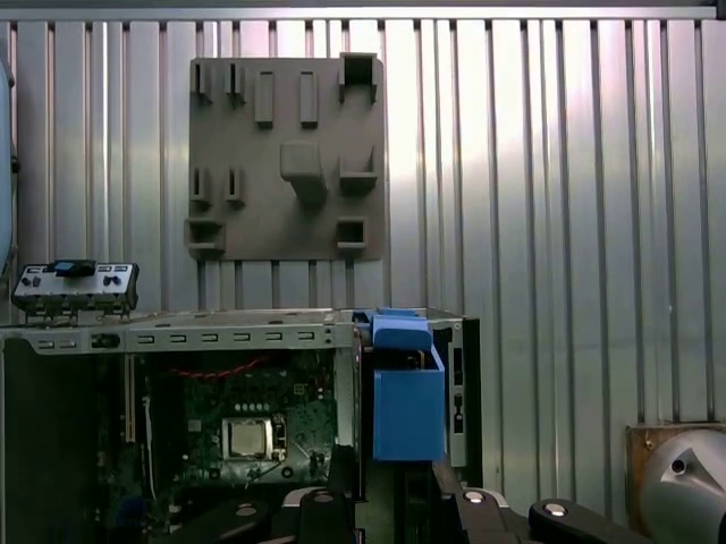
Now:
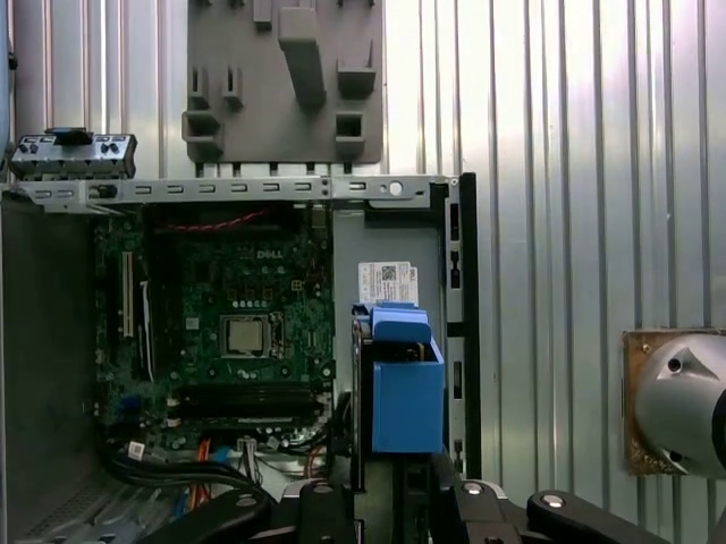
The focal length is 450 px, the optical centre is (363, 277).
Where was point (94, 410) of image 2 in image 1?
[95, 516]
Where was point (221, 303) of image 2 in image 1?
[223, 405]
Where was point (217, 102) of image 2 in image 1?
[218, 203]
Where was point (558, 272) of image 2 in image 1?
[560, 366]
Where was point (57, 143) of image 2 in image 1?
[59, 274]
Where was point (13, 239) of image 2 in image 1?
[15, 375]
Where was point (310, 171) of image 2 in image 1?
[311, 268]
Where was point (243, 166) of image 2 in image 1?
[244, 263]
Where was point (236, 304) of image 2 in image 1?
[238, 407]
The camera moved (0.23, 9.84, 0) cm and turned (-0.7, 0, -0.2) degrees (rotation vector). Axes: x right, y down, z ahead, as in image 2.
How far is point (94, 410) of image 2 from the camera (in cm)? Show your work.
Same point in image 1: (95, 516)
Lens distortion: small
Without the rotation = (95, 516) rotated by (0.7, 0, 0.2) degrees = (96, 508)
Shift in y = 508 - 410 = 98 px
Pixels from centre = 508 - 277 = 231 px
Depth = (focal length * move down - pixels from centre * move ahead) / shift = (450 * 9.84 - 231 * 0) / 98 = (4428 - 0) / 98 = 4428 / 98 = 45.2 cm
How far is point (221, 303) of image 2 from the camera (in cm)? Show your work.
Same point in image 1: (223, 405)
Lens distortion: small
Without the rotation = (223, 405) rotated by (0.7, 0, 0.2) degrees = (223, 399)
Shift in y = 399 - 303 = 96 px
Pixels from centre = 399 - 277 = 122 px
Depth = (focal length * move down - pixels from centre * move ahead) / shift = (450 * 9.84 - 122 * 0) / 96 = (4428 - 0) / 96 = 4428 / 96 = 46.1 cm
